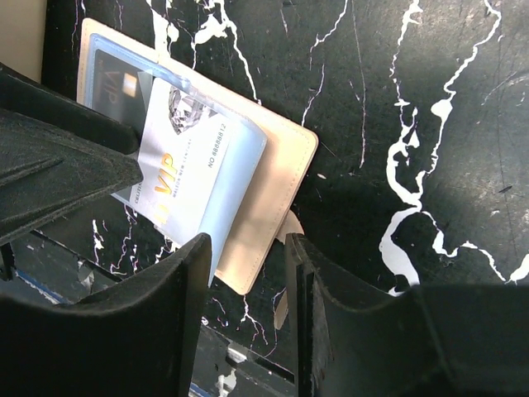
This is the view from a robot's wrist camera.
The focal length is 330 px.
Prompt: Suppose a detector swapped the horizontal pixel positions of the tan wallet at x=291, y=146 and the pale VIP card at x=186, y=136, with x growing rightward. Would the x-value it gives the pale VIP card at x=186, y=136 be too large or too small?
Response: too large

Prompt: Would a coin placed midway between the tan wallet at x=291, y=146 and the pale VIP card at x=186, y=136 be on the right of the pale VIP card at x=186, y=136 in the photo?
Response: yes

